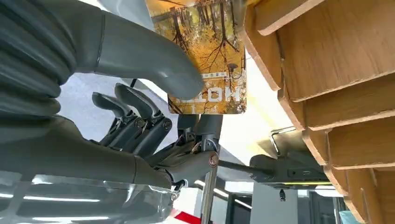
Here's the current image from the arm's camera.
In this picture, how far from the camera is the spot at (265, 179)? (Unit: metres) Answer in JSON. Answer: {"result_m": 0.290}
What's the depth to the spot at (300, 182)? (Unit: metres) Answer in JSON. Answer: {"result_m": 0.263}
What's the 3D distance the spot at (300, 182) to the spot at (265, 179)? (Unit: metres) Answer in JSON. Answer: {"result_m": 0.046}
